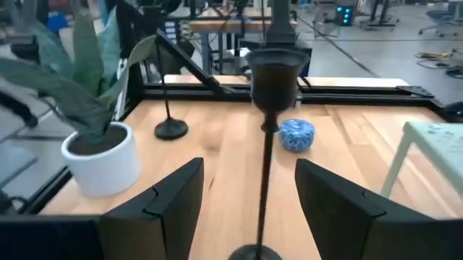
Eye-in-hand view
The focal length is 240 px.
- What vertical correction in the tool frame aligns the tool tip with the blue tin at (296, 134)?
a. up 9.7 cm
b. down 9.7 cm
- b
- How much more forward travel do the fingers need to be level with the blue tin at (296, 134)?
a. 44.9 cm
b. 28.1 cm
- b
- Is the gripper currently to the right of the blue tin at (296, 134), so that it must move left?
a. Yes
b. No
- b
